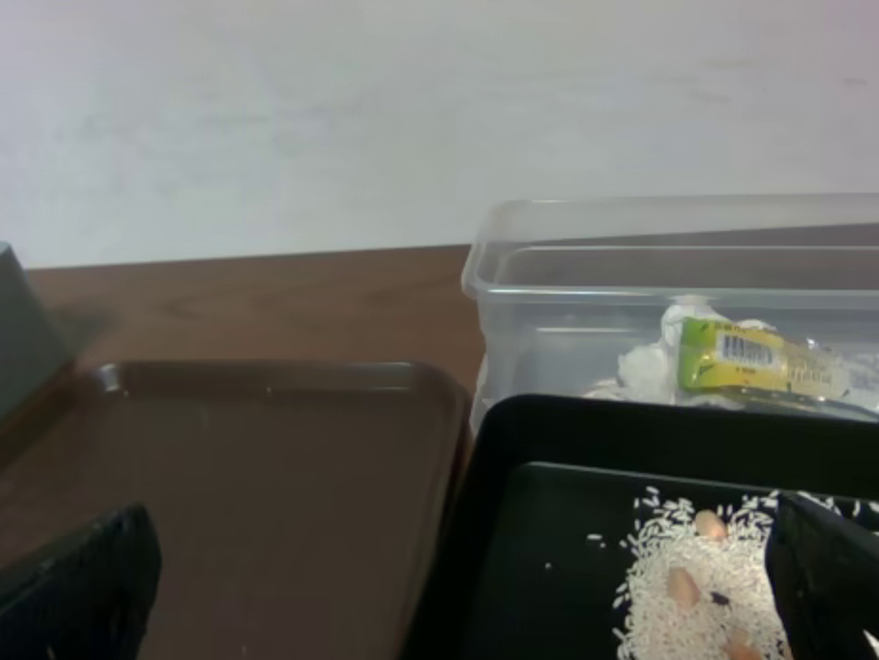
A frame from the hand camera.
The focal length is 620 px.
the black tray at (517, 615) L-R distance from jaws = Right 28mm
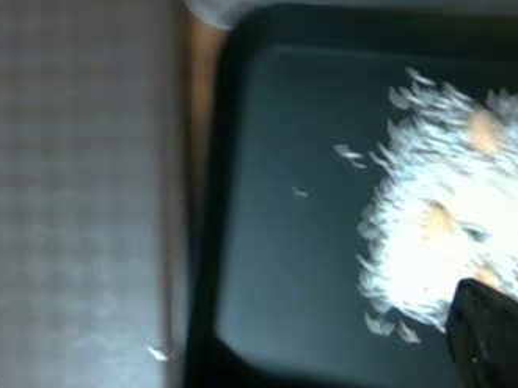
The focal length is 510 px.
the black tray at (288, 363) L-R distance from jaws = Right 46mm
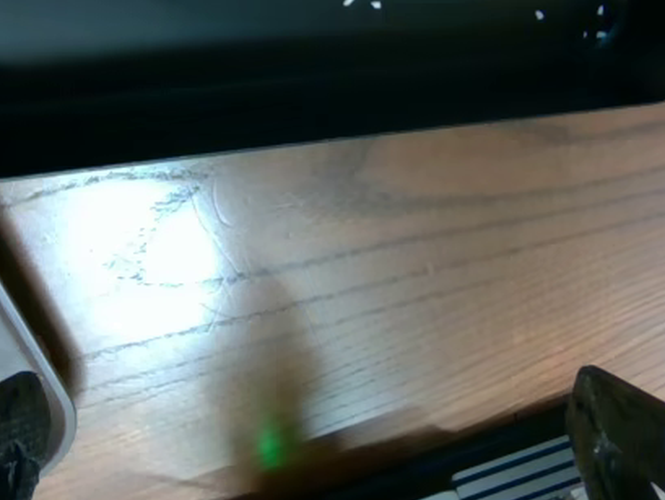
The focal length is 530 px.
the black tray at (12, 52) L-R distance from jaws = Left 93mm
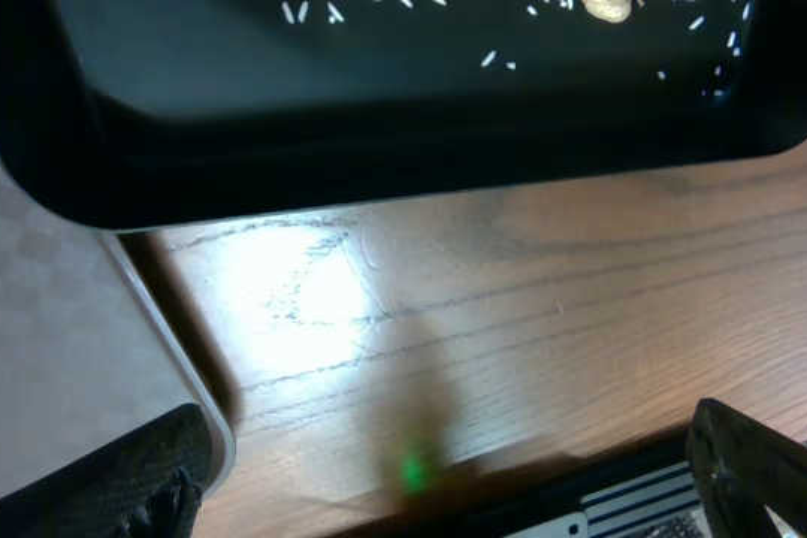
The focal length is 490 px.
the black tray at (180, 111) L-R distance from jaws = Left 92mm
